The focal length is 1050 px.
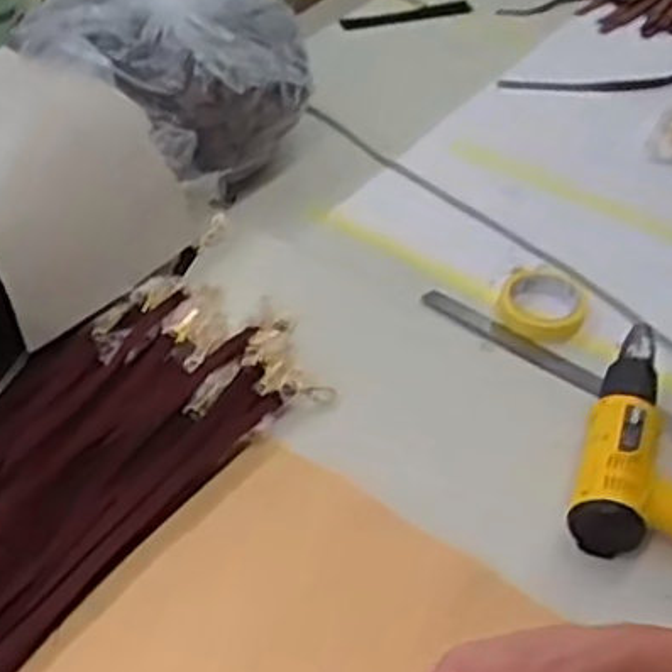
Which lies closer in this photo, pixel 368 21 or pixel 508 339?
pixel 508 339

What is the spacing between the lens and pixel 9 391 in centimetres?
105.2

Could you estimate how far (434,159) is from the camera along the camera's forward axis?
1.391 meters

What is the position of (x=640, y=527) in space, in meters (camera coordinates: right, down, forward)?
(0.265, 0.168, 0.931)

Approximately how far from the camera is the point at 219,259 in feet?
4.041

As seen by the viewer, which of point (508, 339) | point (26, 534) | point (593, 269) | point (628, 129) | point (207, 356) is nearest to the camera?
point (26, 534)

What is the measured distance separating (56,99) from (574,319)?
0.640 metres

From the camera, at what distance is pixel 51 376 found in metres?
1.066

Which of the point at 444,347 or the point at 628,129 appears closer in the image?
the point at 444,347

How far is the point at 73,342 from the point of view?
1104 millimetres

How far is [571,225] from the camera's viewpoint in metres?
1.354

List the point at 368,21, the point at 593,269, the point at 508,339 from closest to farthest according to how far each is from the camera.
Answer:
1. the point at 508,339
2. the point at 593,269
3. the point at 368,21

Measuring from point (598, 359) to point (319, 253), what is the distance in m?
0.359

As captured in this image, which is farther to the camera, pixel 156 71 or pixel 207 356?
pixel 156 71

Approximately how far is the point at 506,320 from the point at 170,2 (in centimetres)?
58.6

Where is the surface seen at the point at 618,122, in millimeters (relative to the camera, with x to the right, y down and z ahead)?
(395, -298, 1525)

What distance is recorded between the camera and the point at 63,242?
3.895ft

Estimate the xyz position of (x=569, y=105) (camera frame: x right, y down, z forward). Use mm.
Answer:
(336, -332, 1566)

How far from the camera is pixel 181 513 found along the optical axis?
991 millimetres

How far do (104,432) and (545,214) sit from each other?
662mm

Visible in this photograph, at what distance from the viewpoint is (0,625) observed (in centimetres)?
86.8

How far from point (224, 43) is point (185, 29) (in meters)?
0.053

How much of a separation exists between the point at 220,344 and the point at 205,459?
140 millimetres
